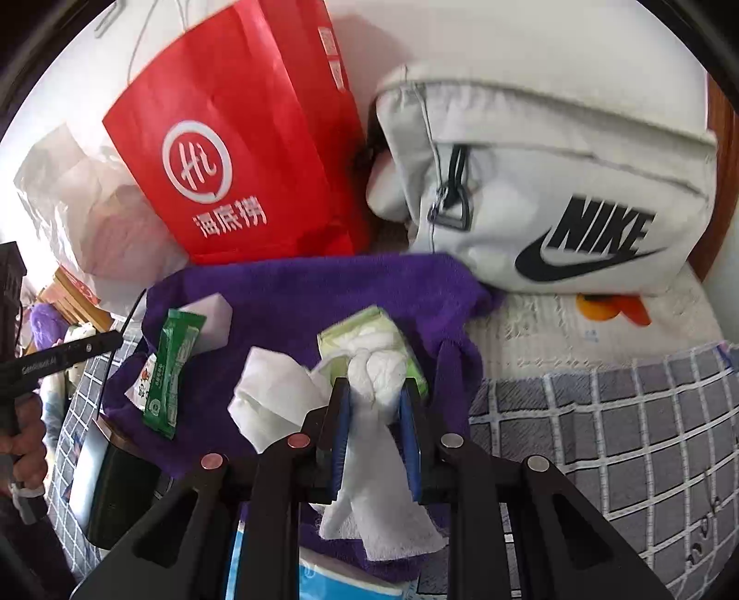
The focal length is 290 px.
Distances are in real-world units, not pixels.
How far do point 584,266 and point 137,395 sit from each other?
0.43 metres

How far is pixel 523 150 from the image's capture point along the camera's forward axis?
0.455 feet

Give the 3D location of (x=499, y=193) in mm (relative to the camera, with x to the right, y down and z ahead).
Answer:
(82, -80, 163)

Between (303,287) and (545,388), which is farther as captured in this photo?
(303,287)

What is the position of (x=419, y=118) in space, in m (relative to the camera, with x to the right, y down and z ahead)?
(0.030, -0.134, 0.159)

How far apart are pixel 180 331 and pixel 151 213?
207mm

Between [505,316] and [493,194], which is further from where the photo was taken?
[505,316]

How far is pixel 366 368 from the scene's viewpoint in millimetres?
118

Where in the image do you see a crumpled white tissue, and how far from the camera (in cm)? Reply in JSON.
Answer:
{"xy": [273, 401], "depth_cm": 12.6}

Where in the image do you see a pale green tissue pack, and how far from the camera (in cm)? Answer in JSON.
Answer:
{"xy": [365, 337], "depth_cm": 18.2}

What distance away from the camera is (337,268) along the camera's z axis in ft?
0.78

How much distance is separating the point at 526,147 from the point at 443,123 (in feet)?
0.18

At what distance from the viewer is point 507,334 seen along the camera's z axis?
19.9 cm

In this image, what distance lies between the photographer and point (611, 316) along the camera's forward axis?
0.18m

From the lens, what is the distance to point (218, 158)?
7.12 inches

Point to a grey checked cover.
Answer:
[624,415]

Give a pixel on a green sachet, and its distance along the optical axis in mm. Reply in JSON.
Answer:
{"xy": [173, 364], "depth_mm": 214}

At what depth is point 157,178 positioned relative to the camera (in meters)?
0.20

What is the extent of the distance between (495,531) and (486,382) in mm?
145

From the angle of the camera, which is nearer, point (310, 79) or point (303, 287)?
point (310, 79)

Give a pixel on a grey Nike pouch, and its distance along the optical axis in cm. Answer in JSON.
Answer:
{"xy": [554, 184], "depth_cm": 14.2}

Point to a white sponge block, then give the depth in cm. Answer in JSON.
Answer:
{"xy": [210, 318], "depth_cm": 23.7}

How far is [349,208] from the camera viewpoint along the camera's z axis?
0.23m
